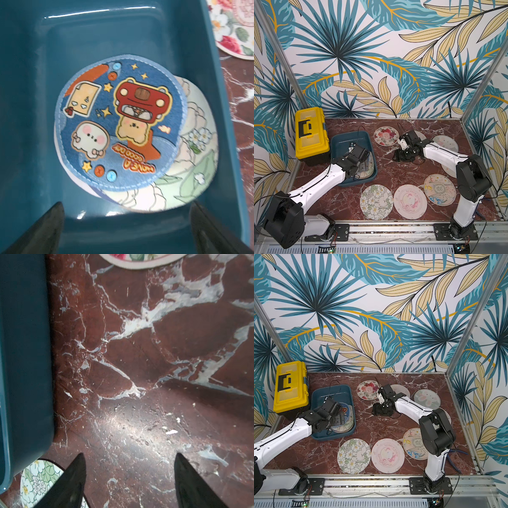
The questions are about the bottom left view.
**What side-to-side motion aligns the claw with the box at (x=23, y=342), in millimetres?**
left 112

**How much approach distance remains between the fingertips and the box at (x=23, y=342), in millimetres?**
88

